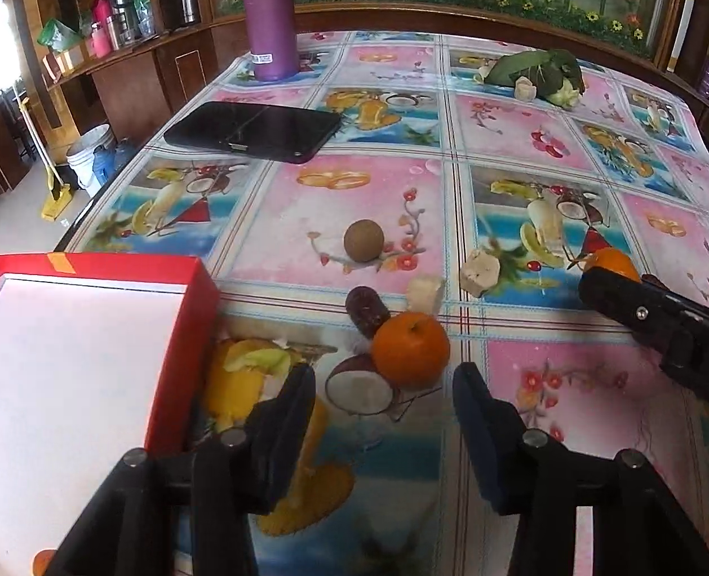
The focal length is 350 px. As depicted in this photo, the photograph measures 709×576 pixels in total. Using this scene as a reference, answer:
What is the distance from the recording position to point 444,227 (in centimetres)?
20.9

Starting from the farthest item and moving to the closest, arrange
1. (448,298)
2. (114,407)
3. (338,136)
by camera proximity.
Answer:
(338,136) > (448,298) > (114,407)

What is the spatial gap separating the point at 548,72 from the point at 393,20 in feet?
2.88

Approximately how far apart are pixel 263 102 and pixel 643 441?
0.44 metres

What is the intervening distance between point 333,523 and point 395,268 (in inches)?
5.28

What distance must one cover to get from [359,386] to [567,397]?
10.2 centimetres

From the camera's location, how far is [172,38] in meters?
0.93

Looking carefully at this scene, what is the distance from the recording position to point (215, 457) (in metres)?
0.07

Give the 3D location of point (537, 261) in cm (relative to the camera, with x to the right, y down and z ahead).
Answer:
(11.2, -1.6, 19.0)

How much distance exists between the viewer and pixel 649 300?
0.09m

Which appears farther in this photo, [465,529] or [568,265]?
[568,265]

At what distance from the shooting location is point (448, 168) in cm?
24.4

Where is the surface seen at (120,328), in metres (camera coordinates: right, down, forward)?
(-0.129, 0.023, 0.157)

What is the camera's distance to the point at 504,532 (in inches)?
4.22

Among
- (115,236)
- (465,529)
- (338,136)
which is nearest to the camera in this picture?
(465,529)

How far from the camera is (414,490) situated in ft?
0.41

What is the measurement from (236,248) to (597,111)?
1.528 feet

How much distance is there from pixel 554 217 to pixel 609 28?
1312mm

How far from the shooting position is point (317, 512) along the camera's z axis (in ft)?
0.39

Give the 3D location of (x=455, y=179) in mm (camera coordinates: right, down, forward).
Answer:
(73, -79, 236)

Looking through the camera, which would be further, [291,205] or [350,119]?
[350,119]

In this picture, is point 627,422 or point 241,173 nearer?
point 627,422

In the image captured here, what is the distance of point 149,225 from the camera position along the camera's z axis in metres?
0.23
